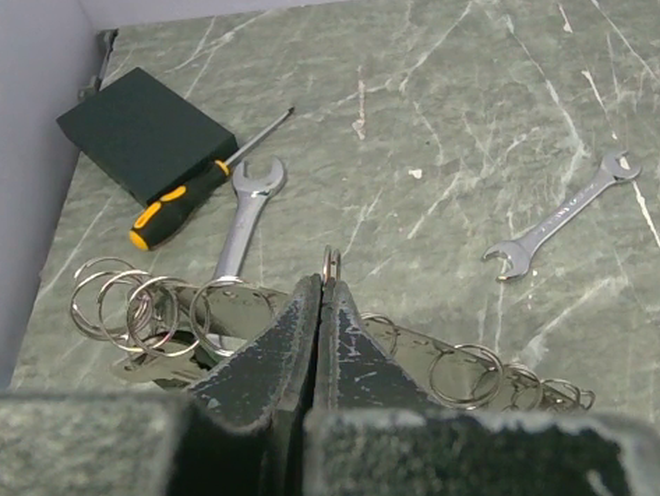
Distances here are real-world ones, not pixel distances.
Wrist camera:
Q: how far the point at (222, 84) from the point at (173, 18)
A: 147 mm
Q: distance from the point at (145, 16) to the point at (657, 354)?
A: 638 mm
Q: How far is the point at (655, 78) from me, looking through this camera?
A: 554 mm
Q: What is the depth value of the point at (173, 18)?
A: 706 mm
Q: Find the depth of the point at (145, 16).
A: 707 mm
